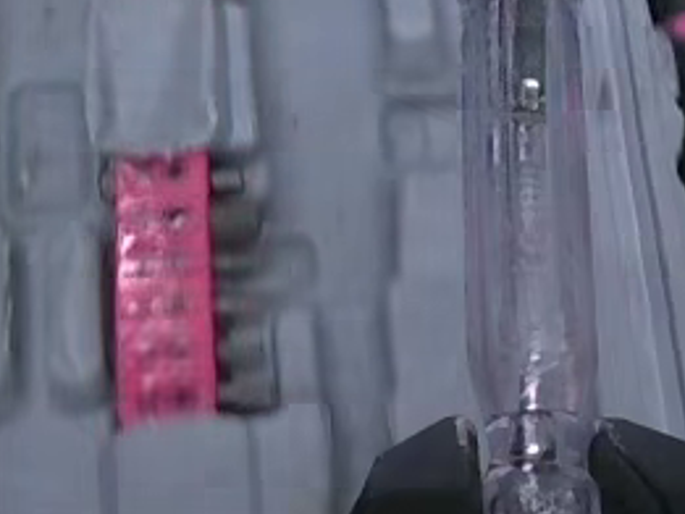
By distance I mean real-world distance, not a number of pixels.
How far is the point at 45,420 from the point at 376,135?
76 millimetres

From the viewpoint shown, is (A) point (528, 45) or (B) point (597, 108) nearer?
(A) point (528, 45)

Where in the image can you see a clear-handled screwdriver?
[518, 179]

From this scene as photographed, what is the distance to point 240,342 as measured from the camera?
0.577 ft

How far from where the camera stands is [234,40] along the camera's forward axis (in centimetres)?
19.0

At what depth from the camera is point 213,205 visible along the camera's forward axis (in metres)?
0.18

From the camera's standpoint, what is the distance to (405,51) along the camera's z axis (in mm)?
194

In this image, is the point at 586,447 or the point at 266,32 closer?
the point at 586,447

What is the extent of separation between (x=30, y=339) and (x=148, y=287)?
0.02m

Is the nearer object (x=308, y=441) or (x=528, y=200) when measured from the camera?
(x=528, y=200)

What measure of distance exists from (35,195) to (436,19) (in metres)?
0.08

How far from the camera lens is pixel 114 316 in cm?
17.8

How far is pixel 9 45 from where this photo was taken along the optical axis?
200mm

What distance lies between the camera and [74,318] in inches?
6.95

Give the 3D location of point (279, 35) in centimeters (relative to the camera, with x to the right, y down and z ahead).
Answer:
(-1.1, -4.1, 19.7)

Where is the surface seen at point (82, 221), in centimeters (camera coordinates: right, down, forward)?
(-4.4, -0.6, 18.3)

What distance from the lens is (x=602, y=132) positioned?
7.12 inches

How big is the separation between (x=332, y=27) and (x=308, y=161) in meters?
0.03
